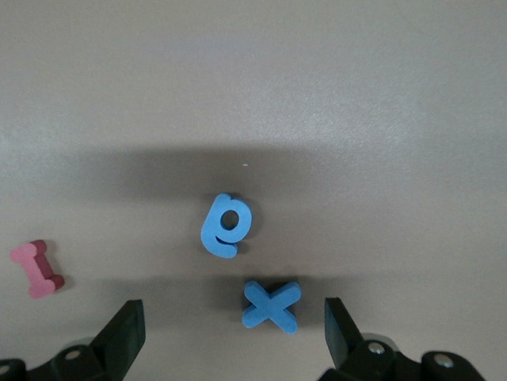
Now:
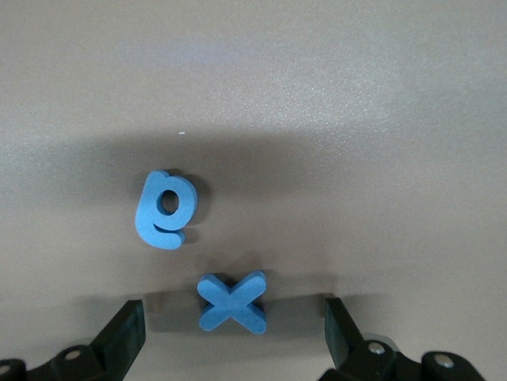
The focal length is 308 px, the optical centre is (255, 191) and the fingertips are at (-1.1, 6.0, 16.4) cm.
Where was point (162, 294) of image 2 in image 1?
[214, 292]
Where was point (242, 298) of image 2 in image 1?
[280, 303]
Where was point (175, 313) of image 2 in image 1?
[222, 309]
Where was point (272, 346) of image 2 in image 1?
[296, 342]
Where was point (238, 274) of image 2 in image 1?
[277, 282]
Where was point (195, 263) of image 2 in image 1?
[244, 269]
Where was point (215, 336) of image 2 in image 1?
[252, 332]
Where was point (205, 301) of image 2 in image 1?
[249, 302]
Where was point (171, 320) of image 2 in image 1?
[218, 314]
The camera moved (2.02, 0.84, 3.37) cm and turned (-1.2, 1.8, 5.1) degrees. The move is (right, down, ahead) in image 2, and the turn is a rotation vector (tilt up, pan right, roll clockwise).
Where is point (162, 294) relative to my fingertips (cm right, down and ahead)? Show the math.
Match in image 1: (214, 292)
Lens distortion: small
Without the rotation = (214, 292) rotated by (1.2, -1.8, -5.1) degrees = (213, 289)
Disparity in x = 213 - 162 = 51 px
Pixels from centre = 213 - 255 = -42 px
Depth = (focal length · move right - pixels from centre · move ahead) / disparity = (308 · 2.02 - (-42) · 3.37) / 51 = (622.16 - (-141.54)) / 51 = 763.7 / 51 = 15.0 cm
Right of the camera = (x - centre x) · depth / focal length = (162 - 255) · 15.0 / 308 = -4.5 cm
Down from the camera = (y - centre y) · depth / focal length = (294 - 191) · 15.0 / 308 = 5.0 cm
From the fingertips = (right, down, depth) - fingertips = (-4.5, 5.0, 15.0) - (-1.1, 6.0, 16.4) = (-3.4, -1.0, -1.4) cm
Between the fingers? maybe
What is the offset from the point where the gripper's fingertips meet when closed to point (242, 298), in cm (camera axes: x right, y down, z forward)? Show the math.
Match in image 1: (280, 303)
Lens distortion: small
Without the rotation = (280, 303) rotated by (1.2, -1.8, -5.1) degrees = (280, 293)
Disparity in x = 280 - 242 = 38 px
Pixels from centre = 280 - 255 = 25 px
Depth = (focal length · move right - pixels from centre · move ahead) / disparity = (308 · 2.02 - 25 · 3.37) / 38 = (622.16 - 84.25) / 38 = 537.91 / 38 = 14.2 cm
Right of the camera = (x - centre x) · depth / focal length = (242 - 255) · 14.2 / 308 = -0.6 cm
Down from the camera = (y - centre y) · depth / focal length = (298 - 191) · 14.2 / 308 = 4.9 cm
From the fingertips = (right, down, depth) - fingertips = (-0.6, 4.9, 14.2) - (-1.1, 6.0, 16.4) = (0.5, -1.1, -2.2) cm
Between the fingers? maybe
